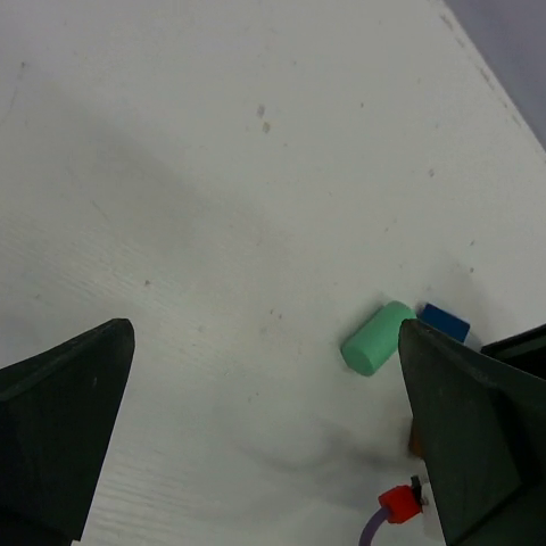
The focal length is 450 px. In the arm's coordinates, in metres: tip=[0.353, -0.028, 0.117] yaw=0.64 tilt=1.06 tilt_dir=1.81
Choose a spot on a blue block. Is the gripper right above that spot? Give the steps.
Blue block: pixel (441, 317)
Spot straight below the gripper: (144, 336)
Offset right in the picture ~ 0.259 m
Offset up in the picture ~ 0.011 m
Picture right, in the arm's axes = (cos(yaw), sin(yaw)) = (cos(0.64), sin(0.64)) = (0.802, 0.597)
Picture up, in the arm's axes = (-sin(yaw), cos(yaw)) = (-0.597, 0.802)
Move = offset right * picture right + offset up * picture up = 0.259 * (0.802, 0.597) + 0.011 * (-0.597, 0.802) = (0.201, 0.163) m
New position = tip + move = (0.353, -0.028) + (0.201, 0.163) = (0.554, 0.135) m
Length of the move = sqrt(0.201**2 + 0.163**2) = 0.259 m
Lined up (within 0.02 m)? 0.259 >= 0.02, so no
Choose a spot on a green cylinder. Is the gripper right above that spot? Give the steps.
Green cylinder: pixel (371, 346)
Spot straight below the gripper: (144, 336)
Offset right in the picture ~ 0.163 m
Offset up in the picture ~ -0.010 m
Picture right, in the arm's axes = (cos(yaw), sin(yaw)) = (cos(0.64), sin(0.64)) = (0.802, 0.597)
Picture up, in the arm's axes = (-sin(yaw), cos(yaw)) = (-0.597, 0.802)
Move = offset right * picture right + offset up * picture up = 0.163 * (0.802, 0.597) + (-0.010) * (-0.597, 0.802) = (0.137, 0.089) m
New position = tip + move = (0.353, -0.028) + (0.137, 0.089) = (0.490, 0.061) m
Length of the move = sqrt(0.137**2 + 0.089**2) = 0.163 m
Lined up (within 0.02 m)? 0.163 >= 0.02, so no
